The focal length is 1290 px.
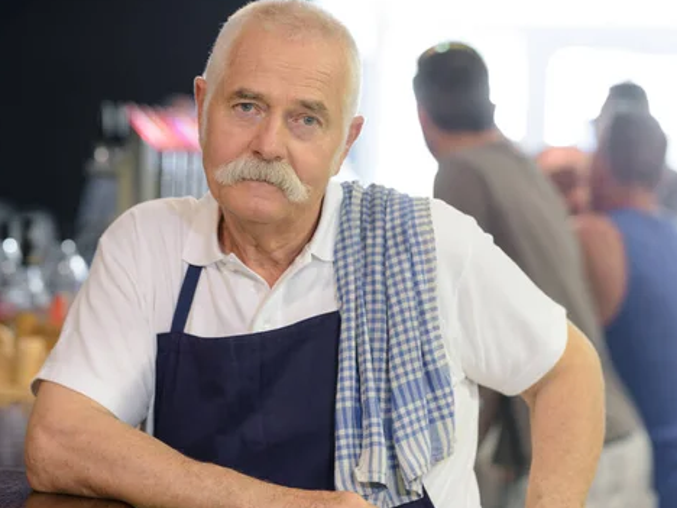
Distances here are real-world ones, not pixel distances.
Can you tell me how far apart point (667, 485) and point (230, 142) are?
1.84 metres

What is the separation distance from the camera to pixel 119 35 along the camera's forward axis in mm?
7653

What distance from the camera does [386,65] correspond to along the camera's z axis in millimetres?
7748

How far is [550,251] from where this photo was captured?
280 centimetres

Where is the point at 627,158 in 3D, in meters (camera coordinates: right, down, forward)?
(0.76, -0.25, 3.37)

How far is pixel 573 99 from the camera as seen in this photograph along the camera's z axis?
7.69 m

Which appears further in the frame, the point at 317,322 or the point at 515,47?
the point at 515,47

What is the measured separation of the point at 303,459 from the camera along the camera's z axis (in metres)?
1.71

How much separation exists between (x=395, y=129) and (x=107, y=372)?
20.1 ft

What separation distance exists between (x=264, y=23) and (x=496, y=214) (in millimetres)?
1118

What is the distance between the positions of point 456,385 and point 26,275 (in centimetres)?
209

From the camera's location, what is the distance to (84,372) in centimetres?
169

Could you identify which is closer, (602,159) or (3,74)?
(602,159)

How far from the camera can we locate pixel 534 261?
276cm

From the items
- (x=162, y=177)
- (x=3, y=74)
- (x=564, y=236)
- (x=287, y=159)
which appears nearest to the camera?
(x=287, y=159)

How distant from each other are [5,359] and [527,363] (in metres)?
1.92

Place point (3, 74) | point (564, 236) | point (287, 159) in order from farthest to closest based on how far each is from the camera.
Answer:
point (3, 74)
point (564, 236)
point (287, 159)

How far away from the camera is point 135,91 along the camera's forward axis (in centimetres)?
764

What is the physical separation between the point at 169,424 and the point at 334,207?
1.25 ft

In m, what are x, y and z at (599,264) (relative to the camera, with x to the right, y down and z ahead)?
(0.64, 0.02, 3.12)

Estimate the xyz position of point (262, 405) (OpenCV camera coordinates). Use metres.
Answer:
(-0.10, 0.20, 1.71)

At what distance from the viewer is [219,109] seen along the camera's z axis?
174 cm

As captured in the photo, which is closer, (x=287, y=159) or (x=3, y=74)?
(x=287, y=159)
